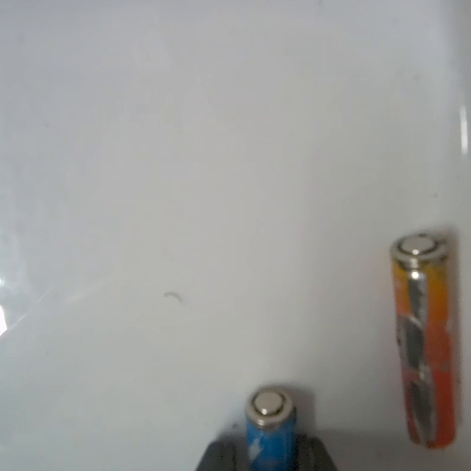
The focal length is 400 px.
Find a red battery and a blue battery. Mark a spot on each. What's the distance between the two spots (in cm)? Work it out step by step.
Red battery: at (420, 252), depth ≈ 7.7 cm
Blue battery: at (269, 406), depth ≈ 8.4 cm
Difference across the image ≈ 4.2 cm
Depth difference = 8.4 - 7.7 = 0.7 cm
Total distance = √(difference across the image² + depth difference²) = √(4.2² + 0.7²) = 4.3 cm
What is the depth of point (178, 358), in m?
0.09
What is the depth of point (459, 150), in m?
0.08
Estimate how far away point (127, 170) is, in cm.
7.4
